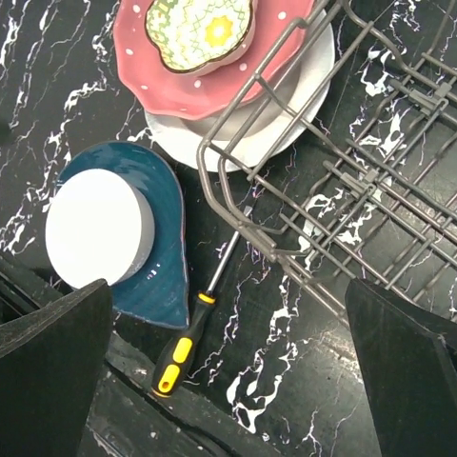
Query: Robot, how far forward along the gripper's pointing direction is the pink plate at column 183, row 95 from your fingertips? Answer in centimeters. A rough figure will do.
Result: 25 cm in the pointing direction.
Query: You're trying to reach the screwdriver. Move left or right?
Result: For the screwdriver, it's left.
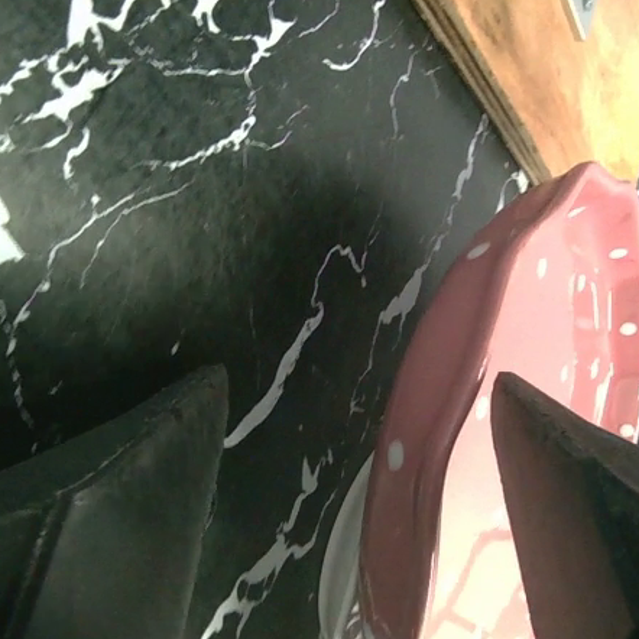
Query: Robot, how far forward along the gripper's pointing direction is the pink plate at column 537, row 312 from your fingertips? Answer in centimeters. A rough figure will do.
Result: 5 cm in the pointing direction.
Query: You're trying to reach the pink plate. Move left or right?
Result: For the pink plate, it's right.
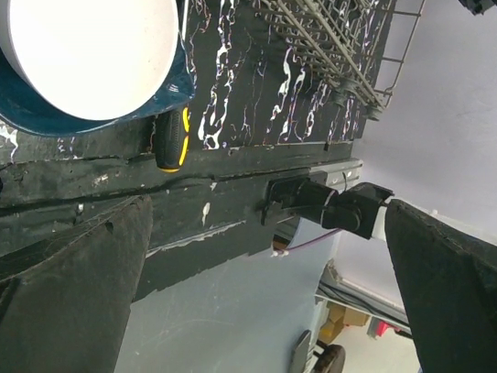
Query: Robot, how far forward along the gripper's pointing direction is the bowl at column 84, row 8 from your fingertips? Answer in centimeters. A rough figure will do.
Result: 12 cm in the pointing direction.
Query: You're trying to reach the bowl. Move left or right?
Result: For the bowl, it's left.
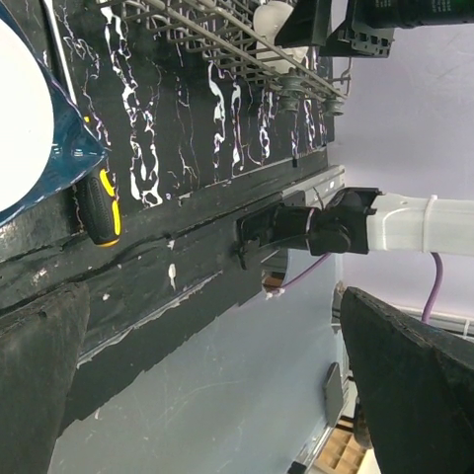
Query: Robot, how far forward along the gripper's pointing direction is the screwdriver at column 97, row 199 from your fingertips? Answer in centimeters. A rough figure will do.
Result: 15 cm in the pointing direction.
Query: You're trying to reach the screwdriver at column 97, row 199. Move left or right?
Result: For the screwdriver at column 97, row 199, it's left.
